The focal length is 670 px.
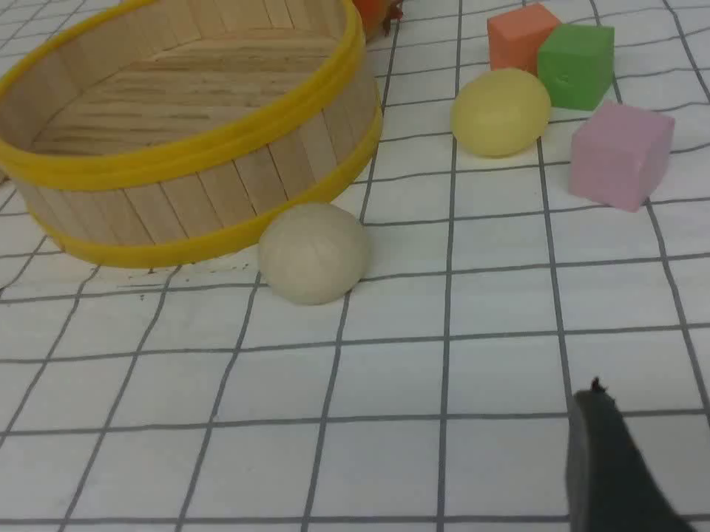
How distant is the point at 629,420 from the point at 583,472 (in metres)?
0.168

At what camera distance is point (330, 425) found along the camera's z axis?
10.64 inches

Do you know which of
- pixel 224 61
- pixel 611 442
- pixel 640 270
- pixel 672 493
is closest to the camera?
pixel 611 442

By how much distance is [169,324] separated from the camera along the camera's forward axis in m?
0.335

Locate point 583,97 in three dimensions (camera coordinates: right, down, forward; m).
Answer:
(0.130, -0.096, 0.377)

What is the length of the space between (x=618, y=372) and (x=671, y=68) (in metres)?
0.229

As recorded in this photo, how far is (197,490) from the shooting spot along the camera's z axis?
0.265m

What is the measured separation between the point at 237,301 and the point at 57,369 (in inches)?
3.56

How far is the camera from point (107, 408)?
308mm

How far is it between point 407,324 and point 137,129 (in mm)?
222

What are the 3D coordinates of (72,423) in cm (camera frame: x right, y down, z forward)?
(-12.4, 7.0, 30.6)

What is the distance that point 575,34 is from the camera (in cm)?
37.8

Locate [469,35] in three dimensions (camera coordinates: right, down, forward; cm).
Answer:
(8.2, -16.4, 47.8)

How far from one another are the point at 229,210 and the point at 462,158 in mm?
132

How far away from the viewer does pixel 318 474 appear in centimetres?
25.6

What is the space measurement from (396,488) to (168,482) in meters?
0.093

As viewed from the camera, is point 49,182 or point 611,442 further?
point 49,182

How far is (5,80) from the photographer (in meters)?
0.425

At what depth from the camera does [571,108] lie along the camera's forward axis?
385mm

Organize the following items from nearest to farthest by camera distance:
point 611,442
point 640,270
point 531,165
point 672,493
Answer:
point 611,442 < point 672,493 < point 640,270 < point 531,165

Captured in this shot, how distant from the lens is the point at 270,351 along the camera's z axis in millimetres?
307

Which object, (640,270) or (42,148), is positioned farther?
(42,148)

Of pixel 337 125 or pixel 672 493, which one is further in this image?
pixel 337 125
